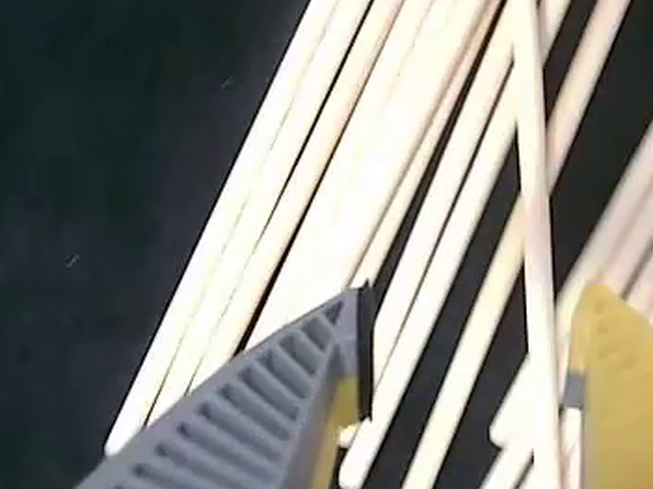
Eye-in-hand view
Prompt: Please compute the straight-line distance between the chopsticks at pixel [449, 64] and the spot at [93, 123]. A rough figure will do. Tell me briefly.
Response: It comes to 7 centimetres.

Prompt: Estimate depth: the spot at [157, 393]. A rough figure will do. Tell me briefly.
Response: I'd estimate 18 centimetres.

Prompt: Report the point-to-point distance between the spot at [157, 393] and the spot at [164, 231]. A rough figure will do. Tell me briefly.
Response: I'd say 3 centimetres.

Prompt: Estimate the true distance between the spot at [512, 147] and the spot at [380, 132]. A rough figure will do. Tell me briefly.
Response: About 3 centimetres, straight-line.

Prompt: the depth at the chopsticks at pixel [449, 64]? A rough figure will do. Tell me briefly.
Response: Estimated at 17 centimetres.

